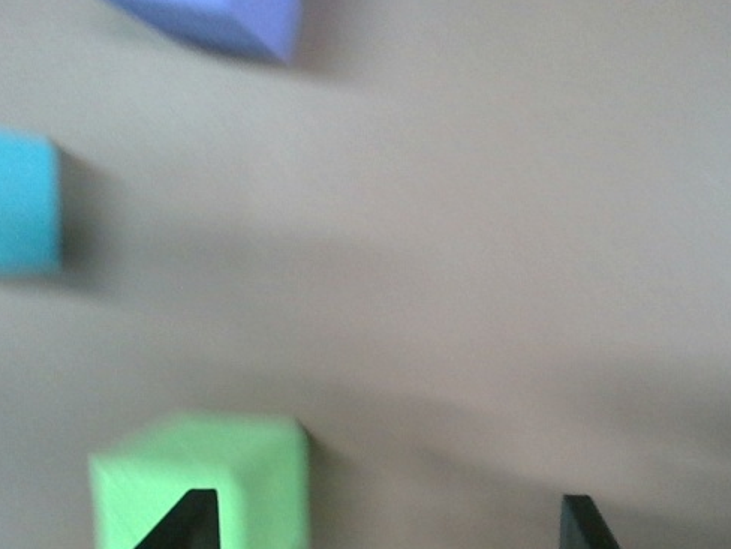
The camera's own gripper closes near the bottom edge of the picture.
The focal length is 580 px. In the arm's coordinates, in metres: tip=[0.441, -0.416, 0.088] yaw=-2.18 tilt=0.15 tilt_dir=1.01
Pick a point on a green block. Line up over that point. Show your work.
Green block: pixel (244, 455)
Spot straight below the gripper: (435, 422)
Error right in the picture ≈ -0.070 m
Error up in the picture ≈ -0.003 m
Picture right, in the arm's axes = (cos(yaw), sin(yaw)) = (cos(-2.18), sin(-2.18)) = (-0.572, -0.820)
Picture up, in the arm's axes = (-sin(yaw), cos(yaw)) = (0.820, -0.572)
Move = error right · picture right + error up · picture up = -0.070 · (-0.572, -0.820) + (-0.003) · (0.820, -0.572) = (0.038, 0.059) m
Target = tip + move = (0.441, -0.416) + (0.038, 0.059) = (0.479, -0.357) m
Distance to move = √(0.038² + 0.059²) = 0.070 m
Lined up to begin with (within 0.02 m)? 0.070 ≥ 0.02, so no
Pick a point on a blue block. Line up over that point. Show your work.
Blue block: pixel (0, 191)
Spot straight below the gripper: (435, 422)
Error right in the picture ≈ -0.181 m
Error up in the picture ≈ 0.105 m
Picture right, in the arm's axes = (cos(yaw), sin(yaw)) = (cos(-2.18), sin(-2.18)) = (-0.572, -0.820)
Picture up, in the arm's axes = (-sin(yaw), cos(yaw)) = (0.820, -0.572)
Move = error right · picture right + error up · picture up = -0.181 · (-0.572, -0.820) + 0.105 · (0.820, -0.572) = (0.190, 0.088) m
Target = tip + move = (0.441, -0.416) + (0.190, 0.088) = (0.631, -0.328) m
Distance to move = √(0.190² + 0.088²) = 0.209 m
Lined up to begin with (within 0.02 m)? 0.209 ≥ 0.02, so no
